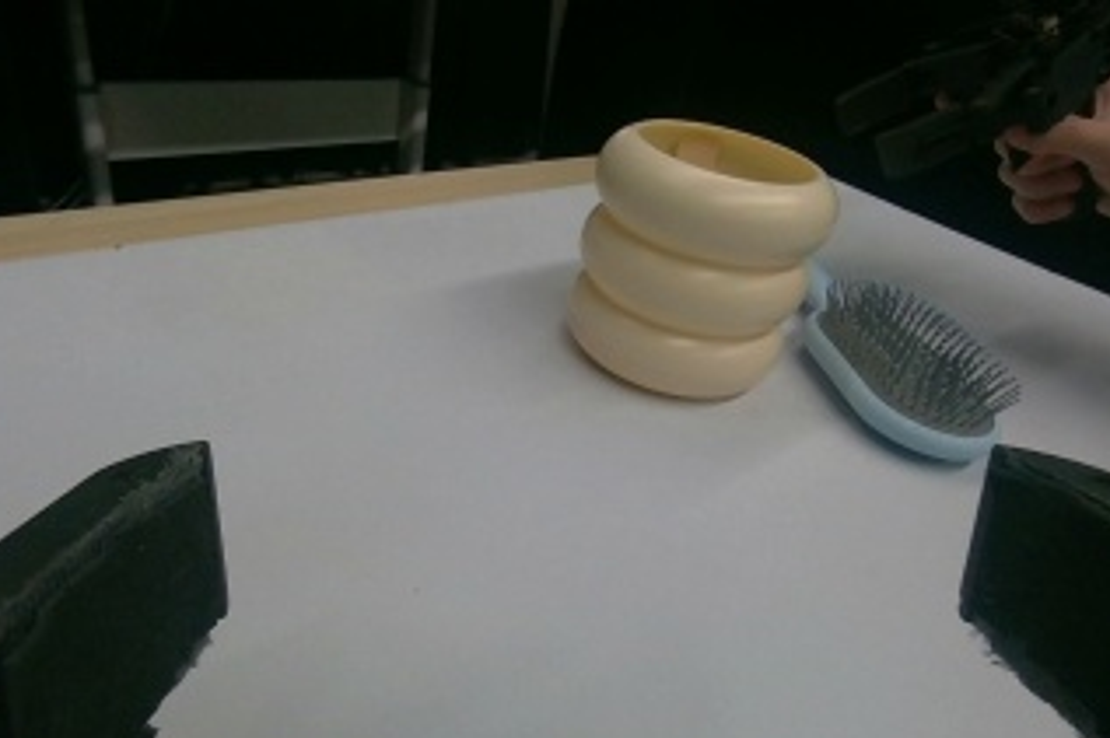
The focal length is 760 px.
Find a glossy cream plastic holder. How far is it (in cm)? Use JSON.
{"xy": [709, 225], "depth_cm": 29.0}
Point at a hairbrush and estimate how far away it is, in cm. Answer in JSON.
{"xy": [929, 389], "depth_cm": 34.1}
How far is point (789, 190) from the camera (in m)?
0.292
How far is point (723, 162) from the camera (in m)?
0.352
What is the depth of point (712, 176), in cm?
29.0
